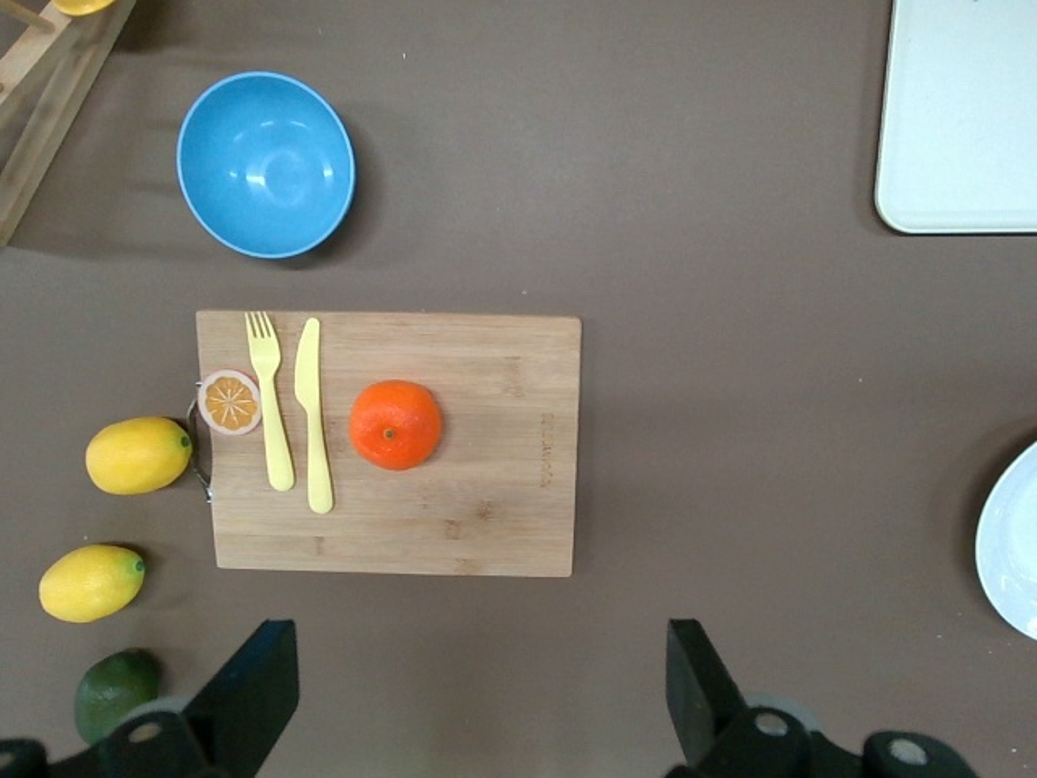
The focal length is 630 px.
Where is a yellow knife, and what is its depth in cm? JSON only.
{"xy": [311, 414], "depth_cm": 55.1}
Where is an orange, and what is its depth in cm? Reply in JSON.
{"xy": [397, 425], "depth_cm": 49.7}
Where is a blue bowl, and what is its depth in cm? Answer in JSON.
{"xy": [268, 162], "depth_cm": 51.4}
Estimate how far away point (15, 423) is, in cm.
56.9
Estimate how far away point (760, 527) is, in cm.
58.2
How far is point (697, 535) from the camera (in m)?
0.584
